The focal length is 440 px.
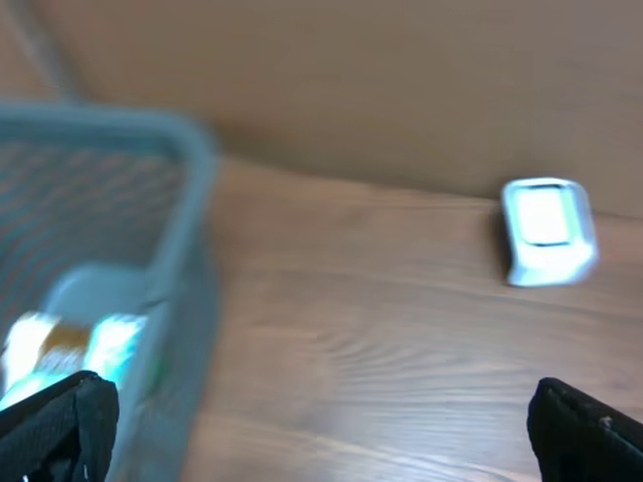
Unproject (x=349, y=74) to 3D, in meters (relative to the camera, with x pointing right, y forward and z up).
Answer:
(0.035, 0.547, 0.208)

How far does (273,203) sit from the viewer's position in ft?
2.21

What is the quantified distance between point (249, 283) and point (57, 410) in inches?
20.75

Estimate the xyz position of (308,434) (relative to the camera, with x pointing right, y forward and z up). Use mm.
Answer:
(-16, 498, -222)

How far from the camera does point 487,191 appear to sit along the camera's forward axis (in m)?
0.67

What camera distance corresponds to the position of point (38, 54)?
646mm

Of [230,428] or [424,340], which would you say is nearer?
[230,428]

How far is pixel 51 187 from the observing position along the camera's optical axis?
451mm

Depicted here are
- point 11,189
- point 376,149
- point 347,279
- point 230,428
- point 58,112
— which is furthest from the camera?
point 376,149

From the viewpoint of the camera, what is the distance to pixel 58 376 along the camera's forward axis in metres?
0.46

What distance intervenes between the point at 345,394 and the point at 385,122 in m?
0.36

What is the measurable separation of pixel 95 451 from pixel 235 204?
597mm

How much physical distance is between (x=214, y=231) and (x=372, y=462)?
375 mm

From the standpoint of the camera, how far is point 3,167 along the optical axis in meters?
0.43

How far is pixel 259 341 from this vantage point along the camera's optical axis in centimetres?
55.7

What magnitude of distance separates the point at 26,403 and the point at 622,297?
2.249 feet

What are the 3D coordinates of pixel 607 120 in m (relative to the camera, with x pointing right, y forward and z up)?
(0.342, 0.520, 0.145)

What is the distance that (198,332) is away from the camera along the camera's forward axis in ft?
1.51

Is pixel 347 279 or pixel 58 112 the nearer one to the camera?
pixel 58 112

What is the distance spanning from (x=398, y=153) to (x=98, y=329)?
0.45m

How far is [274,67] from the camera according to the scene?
0.57 m

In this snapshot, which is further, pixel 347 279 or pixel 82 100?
pixel 82 100

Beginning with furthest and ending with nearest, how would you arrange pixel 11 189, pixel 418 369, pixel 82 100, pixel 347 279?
pixel 82 100
pixel 347 279
pixel 418 369
pixel 11 189
